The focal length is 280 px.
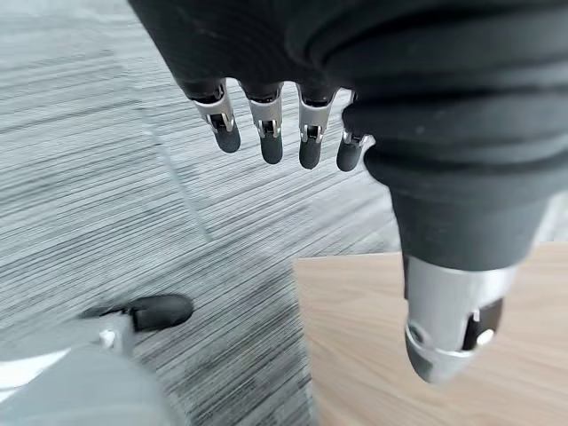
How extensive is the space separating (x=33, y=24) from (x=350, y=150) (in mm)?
693

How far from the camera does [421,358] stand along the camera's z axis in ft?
0.302

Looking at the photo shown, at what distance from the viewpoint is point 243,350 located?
0.597 m

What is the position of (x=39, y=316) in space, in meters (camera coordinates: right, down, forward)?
(-0.407, 0.145, 0.449)

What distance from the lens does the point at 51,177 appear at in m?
0.481

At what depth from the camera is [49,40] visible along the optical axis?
506 millimetres

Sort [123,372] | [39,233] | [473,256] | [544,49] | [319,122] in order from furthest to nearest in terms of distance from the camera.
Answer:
[39,233]
[123,372]
[319,122]
[473,256]
[544,49]

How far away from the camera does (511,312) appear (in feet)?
0.816

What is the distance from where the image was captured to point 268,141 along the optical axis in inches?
6.89

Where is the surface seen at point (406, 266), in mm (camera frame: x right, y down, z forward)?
(33, 11, 78)

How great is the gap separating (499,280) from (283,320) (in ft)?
2.042

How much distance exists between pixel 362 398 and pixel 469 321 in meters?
0.465

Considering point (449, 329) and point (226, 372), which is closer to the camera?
point (449, 329)

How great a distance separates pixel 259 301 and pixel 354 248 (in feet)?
1.018

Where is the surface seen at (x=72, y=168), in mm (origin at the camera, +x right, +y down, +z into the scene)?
(-388, -105, 496)

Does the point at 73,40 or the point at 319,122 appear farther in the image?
the point at 73,40

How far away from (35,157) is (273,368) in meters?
0.609

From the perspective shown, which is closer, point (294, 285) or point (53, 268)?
point (53, 268)

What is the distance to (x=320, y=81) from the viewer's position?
0.074 m

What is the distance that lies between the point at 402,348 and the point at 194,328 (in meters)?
0.391

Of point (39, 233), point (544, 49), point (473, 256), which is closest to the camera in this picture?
point (544, 49)

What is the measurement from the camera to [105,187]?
0.515 metres

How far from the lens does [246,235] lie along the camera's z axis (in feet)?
2.072
